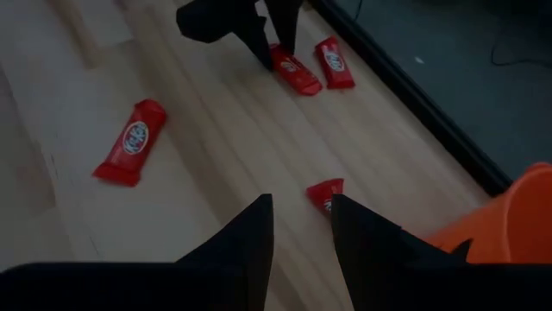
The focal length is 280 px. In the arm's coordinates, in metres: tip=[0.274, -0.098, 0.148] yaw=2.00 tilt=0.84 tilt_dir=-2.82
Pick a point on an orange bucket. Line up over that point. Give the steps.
Orange bucket: at (518, 230)
Going straight down, the gripper lands at: (268, 259)
Offset right in the picture ≈ 0.216 m
Offset up in the picture ≈ 0.022 m
Picture right, in the arm's axes = (cos(yaw), sin(yaw)) = (cos(2.00), sin(2.00)) = (-0.416, 0.909)
Picture up, in the arm's axes = (-sin(yaw), cos(yaw)) = (-0.909, -0.416)
Move = offset right × picture right + offset up × picture up = 0.216 × (-0.416, 0.909) + 0.022 × (-0.909, -0.416) = (-0.110, 0.187) m
Goal = tip + move = (0.274, -0.098) + (-0.110, 0.187) = (0.164, 0.089) m
Length of the move = √((-0.110)² + 0.187²) = 0.217 m
Lined up before moving (within 0.02 m)? 0.217 ≥ 0.02, so no
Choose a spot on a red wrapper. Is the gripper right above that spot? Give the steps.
Red wrapper: at (119, 168)
Going straight down, the gripper lands at: (268, 259)
Offset right in the picture ≈ -0.141 m
Offset up in the picture ≈ 0.074 m
Picture right, in the arm's axes = (cos(yaw), sin(yaw)) = (cos(2.00), sin(2.00)) = (-0.416, 0.909)
Picture up, in the arm's axes = (-sin(yaw), cos(yaw)) = (-0.909, -0.416)
Move = offset right × picture right + offset up × picture up = -0.141 × (-0.416, 0.909) + 0.074 × (-0.909, -0.416) = (-0.009, -0.159) m
Goal = tip + move = (0.274, -0.098) + (-0.009, -0.159) = (0.265, -0.257) m
Length of the move = √((-0.009)² + (-0.159)²) = 0.159 m
Lined up (within 0.02 m)? 0.159 ≥ 0.02, so no
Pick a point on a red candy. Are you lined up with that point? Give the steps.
Red candy: at (304, 81)
Going straight down, the gripper lands at: (268, 259)
Offset right in the picture ≈ 0.038 m
Offset up in the picture ≈ 0.203 m
Picture right, in the arm's axes = (cos(yaw), sin(yaw)) = (cos(2.00), sin(2.00)) = (-0.416, 0.909)
Picture up, in the arm's axes = (-sin(yaw), cos(yaw)) = (-0.909, -0.416)
Move = offset right × picture right + offset up × picture up = 0.038 × (-0.416, 0.909) + 0.203 × (-0.909, -0.416) = (-0.200, -0.050) m
Goal = tip + move = (0.274, -0.098) + (-0.200, -0.050) = (0.074, -0.148) m
Length of the move = √((-0.200)² + (-0.050)²) = 0.206 m
Lined up (within 0.02 m)? 0.206 ≥ 0.02, so no
